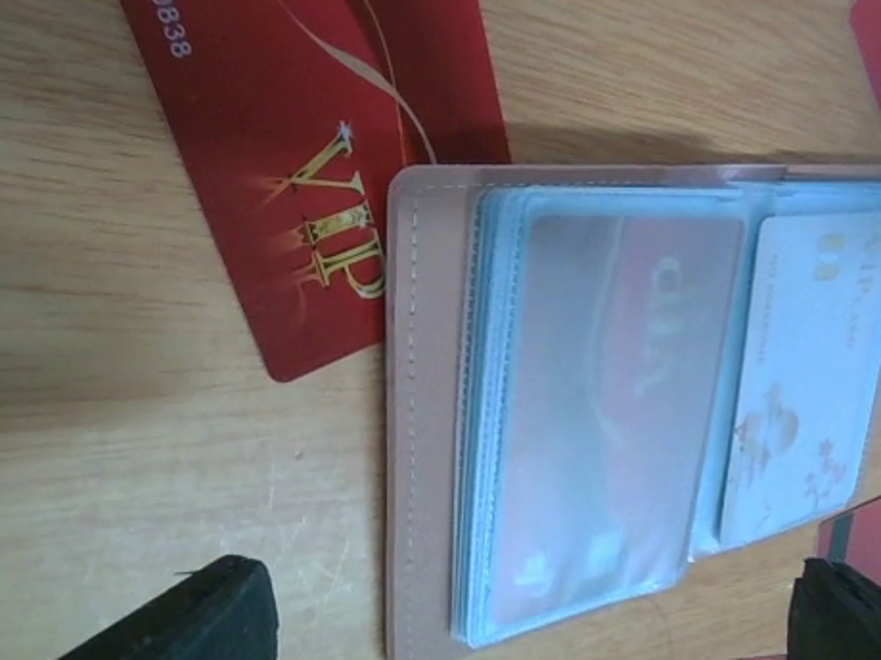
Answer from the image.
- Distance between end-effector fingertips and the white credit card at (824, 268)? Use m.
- 0.126 m
